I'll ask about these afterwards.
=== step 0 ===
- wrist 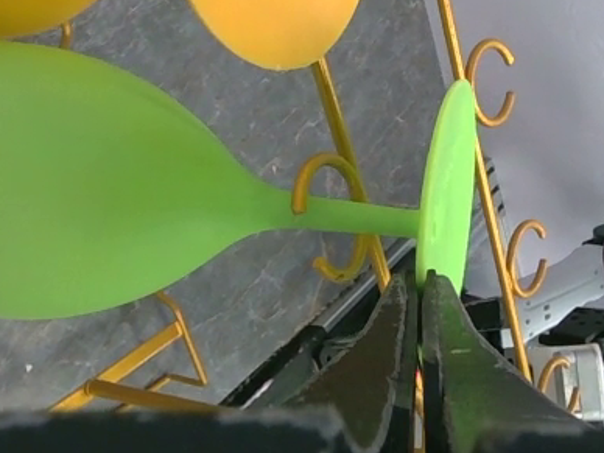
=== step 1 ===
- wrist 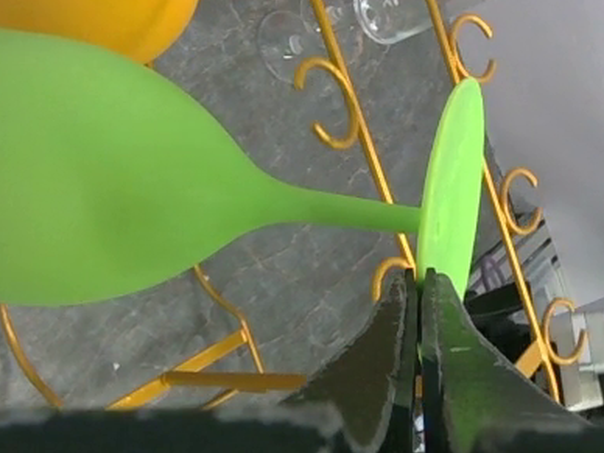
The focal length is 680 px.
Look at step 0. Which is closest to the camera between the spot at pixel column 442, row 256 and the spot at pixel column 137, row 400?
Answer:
the spot at pixel column 442, row 256
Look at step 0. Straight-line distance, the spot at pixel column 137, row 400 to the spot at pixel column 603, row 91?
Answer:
60.9 cm
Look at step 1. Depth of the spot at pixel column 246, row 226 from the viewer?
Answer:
19.1 cm
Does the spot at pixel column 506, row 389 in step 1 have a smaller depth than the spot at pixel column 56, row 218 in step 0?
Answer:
yes
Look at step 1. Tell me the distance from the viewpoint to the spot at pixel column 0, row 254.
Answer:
19.5 cm
